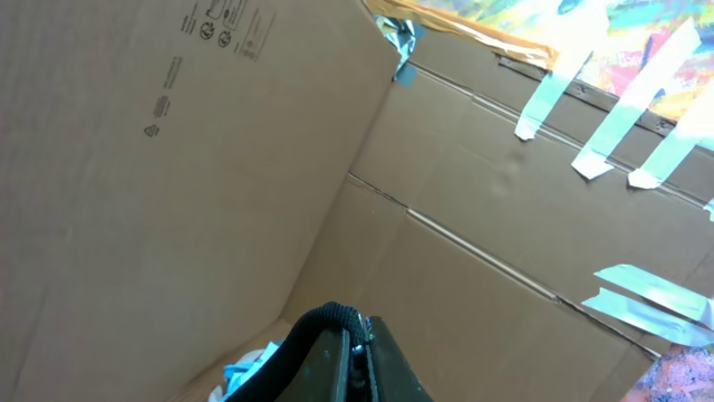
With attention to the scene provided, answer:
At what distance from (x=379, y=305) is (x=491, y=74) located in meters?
0.60

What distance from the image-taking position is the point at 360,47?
58.9 cm

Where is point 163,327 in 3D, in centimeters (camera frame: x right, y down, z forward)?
(-28.7, 18.4, 52.8)

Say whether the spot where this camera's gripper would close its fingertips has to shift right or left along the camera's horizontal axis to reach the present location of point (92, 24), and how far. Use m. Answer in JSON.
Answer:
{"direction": "left", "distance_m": 0.176}

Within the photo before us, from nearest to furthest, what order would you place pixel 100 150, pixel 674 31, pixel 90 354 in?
pixel 100 150
pixel 90 354
pixel 674 31

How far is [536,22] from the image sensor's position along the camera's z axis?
72.6 cm

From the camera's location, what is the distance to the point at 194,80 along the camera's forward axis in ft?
1.10

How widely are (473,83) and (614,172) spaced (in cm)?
32.9

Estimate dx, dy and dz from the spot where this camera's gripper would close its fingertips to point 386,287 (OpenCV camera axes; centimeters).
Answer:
(7.1, 17.8, 80.6)

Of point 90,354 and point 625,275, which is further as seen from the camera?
point 625,275

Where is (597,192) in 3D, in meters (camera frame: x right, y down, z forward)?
(0.477, -0.019, 0.717)

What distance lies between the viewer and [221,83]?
0.37 m

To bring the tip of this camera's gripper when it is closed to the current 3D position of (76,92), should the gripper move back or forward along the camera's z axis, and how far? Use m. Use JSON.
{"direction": "forward", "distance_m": 0.156}

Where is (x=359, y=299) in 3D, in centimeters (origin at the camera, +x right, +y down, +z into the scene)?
(0.3, 25.1, 93.4)

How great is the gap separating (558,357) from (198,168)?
81.2cm

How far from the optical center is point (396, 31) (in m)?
0.80

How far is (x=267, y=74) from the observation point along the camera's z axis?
423 mm

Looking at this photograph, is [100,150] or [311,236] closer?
[100,150]

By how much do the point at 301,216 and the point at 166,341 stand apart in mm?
335

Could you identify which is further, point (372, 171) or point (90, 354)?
point (372, 171)

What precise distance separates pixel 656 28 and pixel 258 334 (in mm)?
1090

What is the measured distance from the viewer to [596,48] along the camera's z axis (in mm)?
695

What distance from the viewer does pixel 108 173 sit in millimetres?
311

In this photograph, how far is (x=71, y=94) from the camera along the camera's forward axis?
0.819 feet

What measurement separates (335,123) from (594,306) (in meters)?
0.65

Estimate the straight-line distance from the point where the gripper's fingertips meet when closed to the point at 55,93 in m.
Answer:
0.27

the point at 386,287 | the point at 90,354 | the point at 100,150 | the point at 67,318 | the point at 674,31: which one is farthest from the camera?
the point at 386,287
